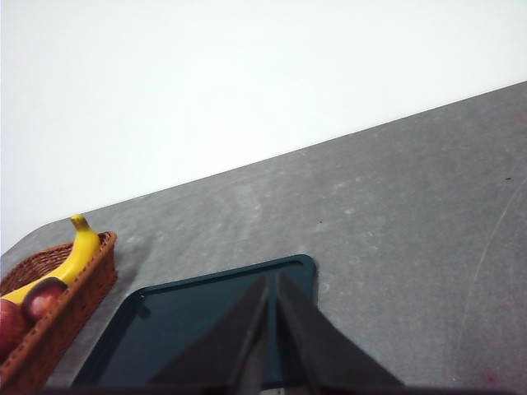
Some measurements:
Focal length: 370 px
Sideways move to line up with the dark tray at pixel (177, 322), please. Use cm.
10.8 centimetres to the left
which way in the cam pic up or down so the jaws face the dark tray at pixel (177, 322)
Down
Tell me how far into the scene the dark tray at pixel (177, 322) sits, measured from the camera. Use cm.
43.2 centimetres
